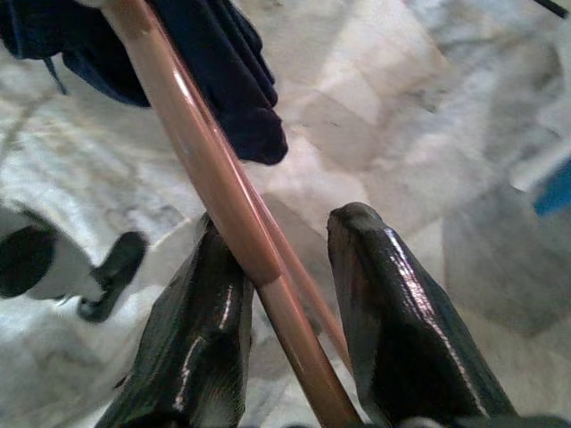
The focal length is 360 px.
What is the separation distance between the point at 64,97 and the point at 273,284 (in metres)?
0.975

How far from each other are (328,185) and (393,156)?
163mm

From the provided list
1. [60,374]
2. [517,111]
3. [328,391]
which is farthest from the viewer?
[517,111]

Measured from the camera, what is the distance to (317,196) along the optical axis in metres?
0.788

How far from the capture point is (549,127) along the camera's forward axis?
844 mm

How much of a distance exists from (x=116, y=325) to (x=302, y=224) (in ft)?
1.378

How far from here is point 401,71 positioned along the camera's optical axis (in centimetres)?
86.7

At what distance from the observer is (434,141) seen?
831 mm

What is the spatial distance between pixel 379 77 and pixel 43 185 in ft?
2.623

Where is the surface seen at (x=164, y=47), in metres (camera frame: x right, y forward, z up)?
(-0.024, 0.073, 0.033)

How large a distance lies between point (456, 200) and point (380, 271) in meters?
0.824

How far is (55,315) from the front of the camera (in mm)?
733

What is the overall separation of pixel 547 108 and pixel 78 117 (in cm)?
109.2

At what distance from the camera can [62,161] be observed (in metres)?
0.813

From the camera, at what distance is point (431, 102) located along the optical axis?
852 mm

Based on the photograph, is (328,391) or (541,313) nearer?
(328,391)

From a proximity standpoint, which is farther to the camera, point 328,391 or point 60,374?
point 60,374

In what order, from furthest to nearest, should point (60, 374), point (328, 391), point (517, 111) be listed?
point (517, 111)
point (60, 374)
point (328, 391)

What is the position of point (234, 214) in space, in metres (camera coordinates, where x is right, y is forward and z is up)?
(-0.010, 0.071, 0.000)

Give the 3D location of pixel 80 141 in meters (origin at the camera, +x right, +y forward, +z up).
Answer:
(-0.463, 0.826, 0.161)

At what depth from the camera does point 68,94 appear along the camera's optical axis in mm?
856

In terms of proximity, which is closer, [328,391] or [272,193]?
[328,391]

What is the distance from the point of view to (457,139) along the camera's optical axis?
83.5 centimetres
